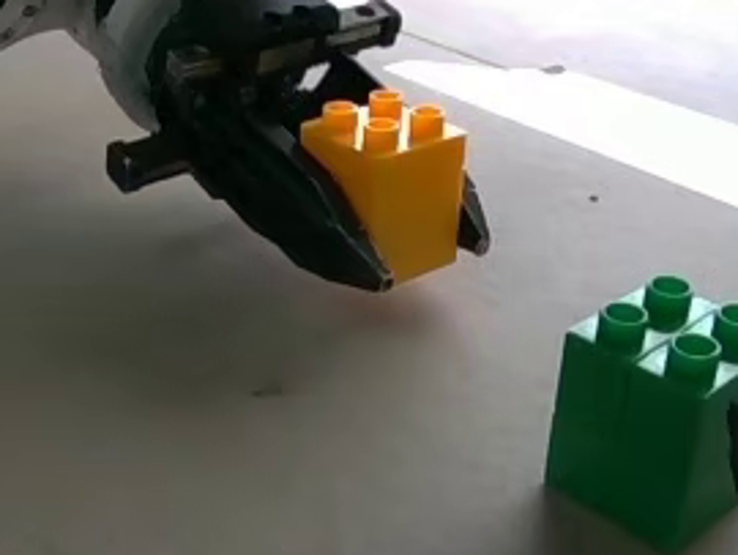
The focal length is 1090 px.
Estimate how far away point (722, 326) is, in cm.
20.6
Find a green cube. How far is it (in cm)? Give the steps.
Location: (654, 367)
Edges: (613, 517), (696, 300)
Span in the image = sqrt((696 - 613)**2 + (517 - 300)**2) = 232 px
Actual span ~ 4.7 cm
Depth = focal length * actual span / span in the image = 1090 * 4.7 / 232 = 22.1 cm
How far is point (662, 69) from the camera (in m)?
0.451
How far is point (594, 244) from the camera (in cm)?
31.1
